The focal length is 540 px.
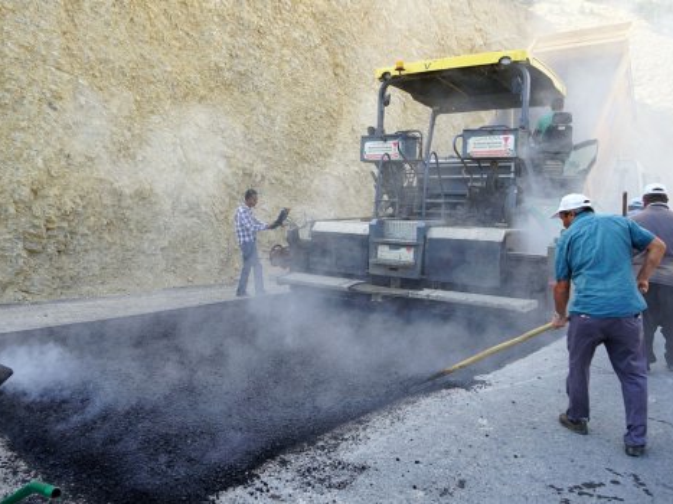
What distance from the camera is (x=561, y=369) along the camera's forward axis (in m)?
4.74

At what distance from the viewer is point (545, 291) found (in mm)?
5376

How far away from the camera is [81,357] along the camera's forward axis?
4.91m

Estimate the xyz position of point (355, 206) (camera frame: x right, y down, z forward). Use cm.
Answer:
(49, -123, 1453)

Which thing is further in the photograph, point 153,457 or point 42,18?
point 42,18

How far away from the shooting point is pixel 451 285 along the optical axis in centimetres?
587

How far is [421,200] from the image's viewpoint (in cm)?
690

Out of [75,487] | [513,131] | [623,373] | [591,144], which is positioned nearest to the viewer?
[75,487]

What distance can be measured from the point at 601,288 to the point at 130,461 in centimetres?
299

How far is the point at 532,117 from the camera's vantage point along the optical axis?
935 centimetres

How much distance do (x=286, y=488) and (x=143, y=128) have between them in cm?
893

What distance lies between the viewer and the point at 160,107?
1049 cm

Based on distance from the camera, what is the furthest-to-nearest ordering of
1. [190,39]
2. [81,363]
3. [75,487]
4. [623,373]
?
[190,39]
[81,363]
[623,373]
[75,487]

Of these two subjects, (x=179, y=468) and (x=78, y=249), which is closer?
(x=179, y=468)

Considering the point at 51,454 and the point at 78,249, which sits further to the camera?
the point at 78,249

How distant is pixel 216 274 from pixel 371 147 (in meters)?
4.72

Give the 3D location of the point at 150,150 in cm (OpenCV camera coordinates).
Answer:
(-357, -195, 1010)

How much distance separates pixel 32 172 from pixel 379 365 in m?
6.65

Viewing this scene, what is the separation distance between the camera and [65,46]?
30.5 feet

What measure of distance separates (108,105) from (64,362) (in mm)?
6390

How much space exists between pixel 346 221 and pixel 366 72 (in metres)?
10.2

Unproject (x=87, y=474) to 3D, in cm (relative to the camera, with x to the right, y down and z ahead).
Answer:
(-134, 120, 281)

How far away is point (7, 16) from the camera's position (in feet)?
28.1
